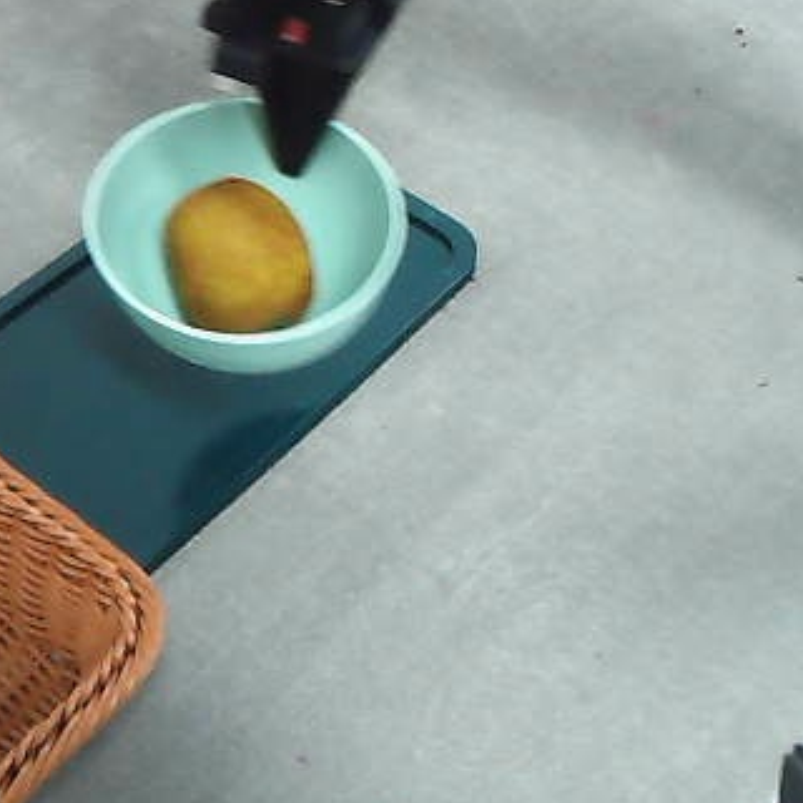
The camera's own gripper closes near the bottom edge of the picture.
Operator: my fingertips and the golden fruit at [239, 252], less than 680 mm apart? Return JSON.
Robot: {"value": true}
